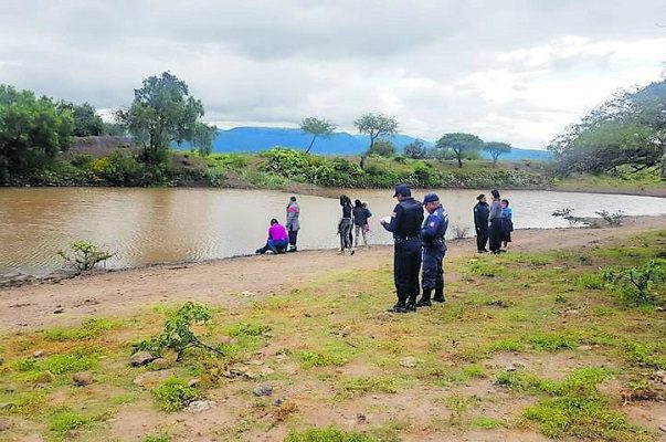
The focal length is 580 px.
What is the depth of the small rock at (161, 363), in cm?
647.7
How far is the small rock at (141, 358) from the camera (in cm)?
662.5
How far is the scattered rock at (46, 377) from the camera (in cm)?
611.7
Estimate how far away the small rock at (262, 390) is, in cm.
571.5
